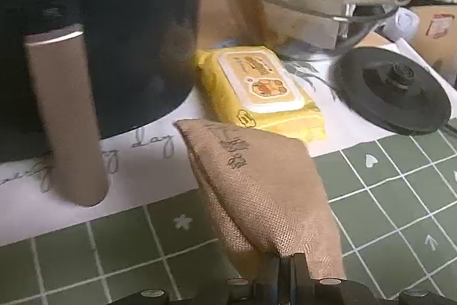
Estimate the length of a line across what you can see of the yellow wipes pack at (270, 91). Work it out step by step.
True span ≈ 11.6 cm
Opposite edges: (198, 74), (312, 101)
Span in pixels = √((312 − 198)² + (101 − 74)²) = 117 px
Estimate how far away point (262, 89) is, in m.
0.353
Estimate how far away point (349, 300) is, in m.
0.091
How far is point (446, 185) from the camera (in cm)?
38.7
